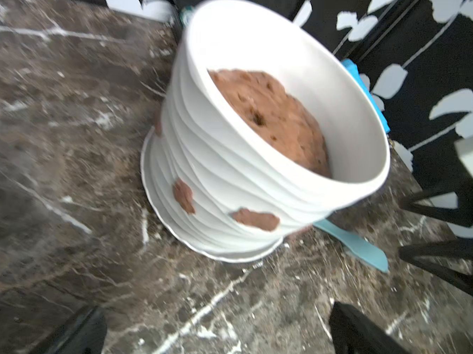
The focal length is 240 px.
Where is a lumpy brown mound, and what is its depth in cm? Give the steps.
Pixel: (270, 111)
Endpoints: (229, 70), (329, 167)
Size in pixels = sqrt((329 - 229)**2 + (167 - 70)**2) = 139 px
True size ~ 15.3 cm
Depth = focal length * true size / size in pixels = 240 * 15.3 / 139 = 26.4 cm
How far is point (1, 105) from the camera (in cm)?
26.3
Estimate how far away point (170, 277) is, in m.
0.25
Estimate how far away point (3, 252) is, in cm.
20.3
